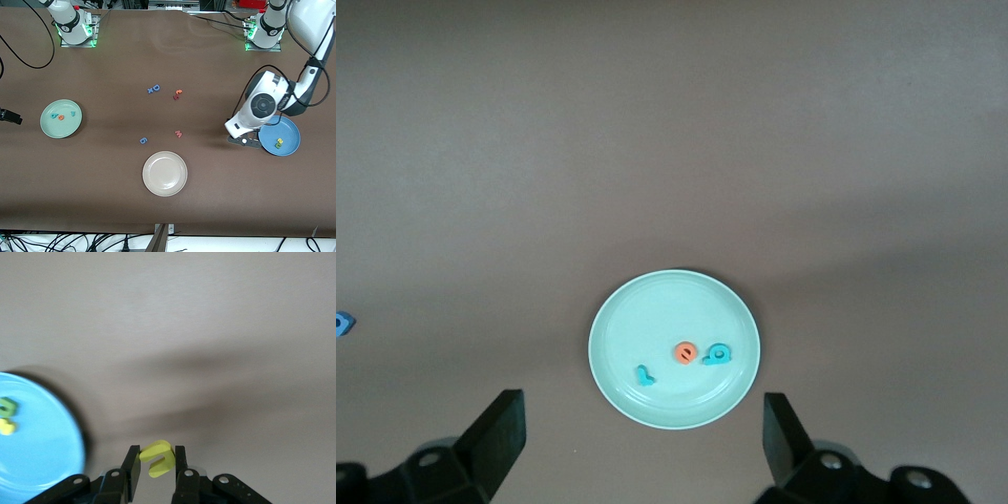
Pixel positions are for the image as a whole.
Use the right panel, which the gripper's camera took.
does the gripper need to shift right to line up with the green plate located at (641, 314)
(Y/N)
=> N
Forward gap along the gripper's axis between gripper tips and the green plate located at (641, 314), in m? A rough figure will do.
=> roughly 0.31 meters
